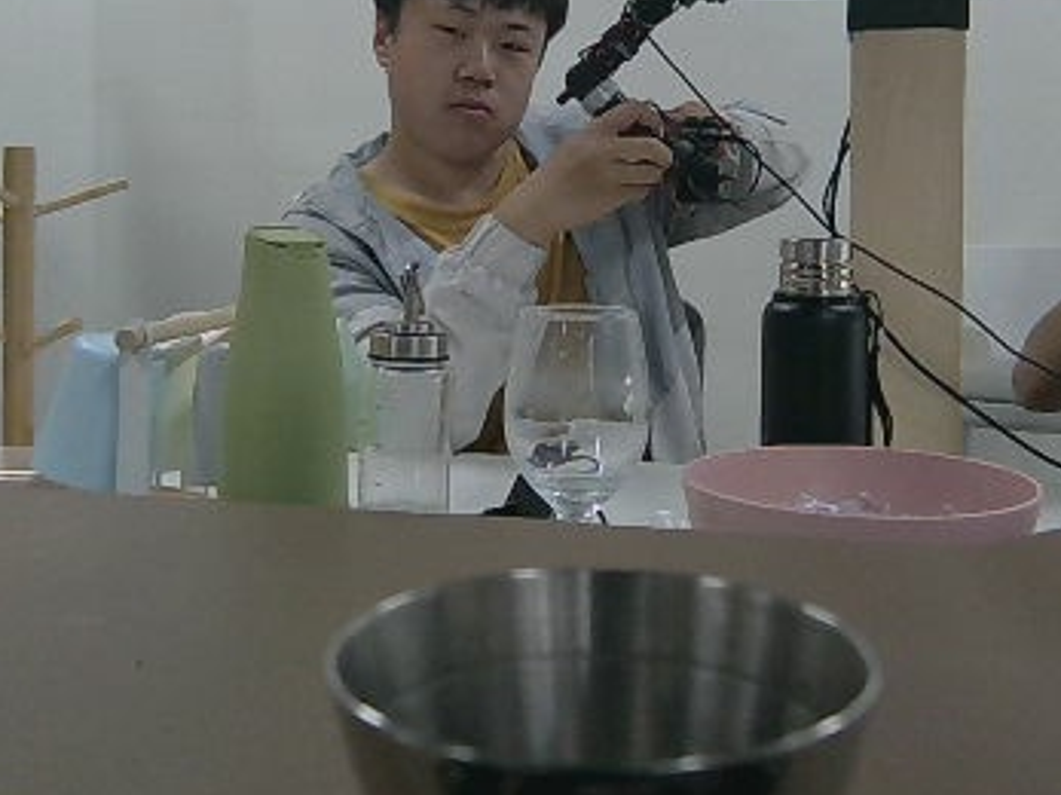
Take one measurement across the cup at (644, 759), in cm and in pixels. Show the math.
Actual size ~ 7.0 cm
Opposite edges: (353, 759), (854, 759)
Apparent size = 854 - 353 = 501 px
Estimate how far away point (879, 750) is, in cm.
39.4
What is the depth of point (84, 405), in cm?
84.7
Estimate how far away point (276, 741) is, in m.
0.40
